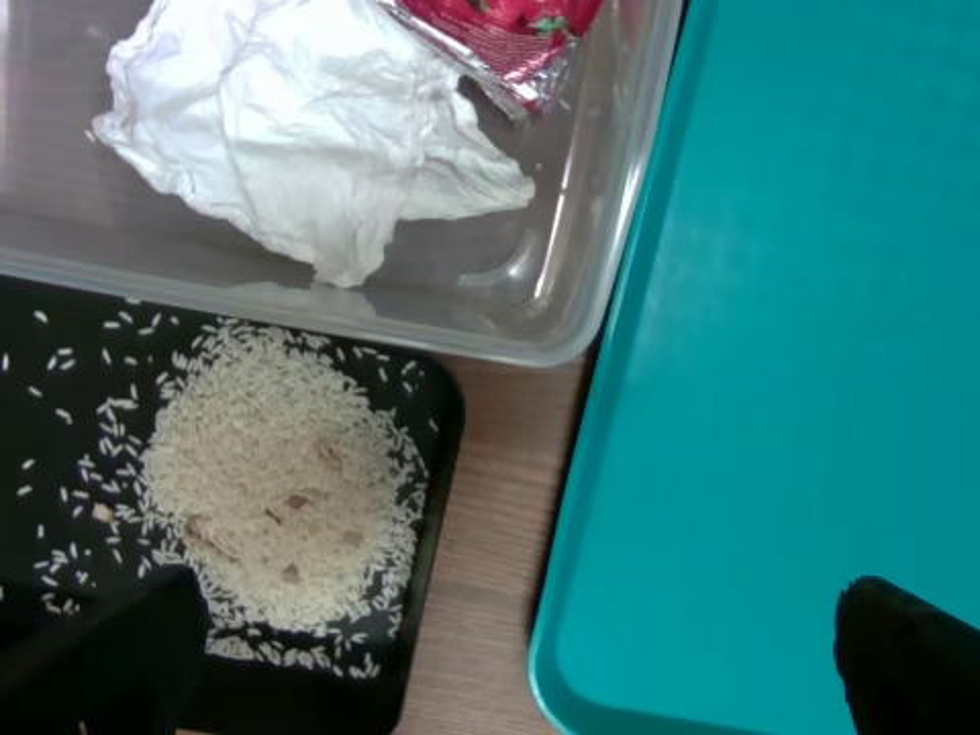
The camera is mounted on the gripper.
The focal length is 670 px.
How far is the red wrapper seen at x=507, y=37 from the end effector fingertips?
230 mm

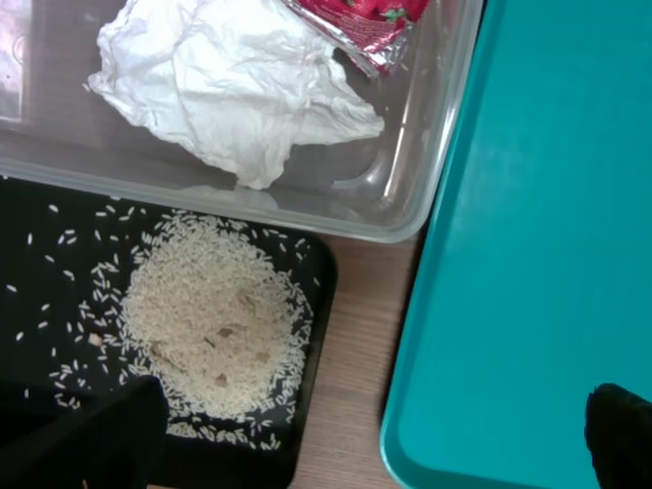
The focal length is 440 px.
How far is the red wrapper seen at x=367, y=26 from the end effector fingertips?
228 mm

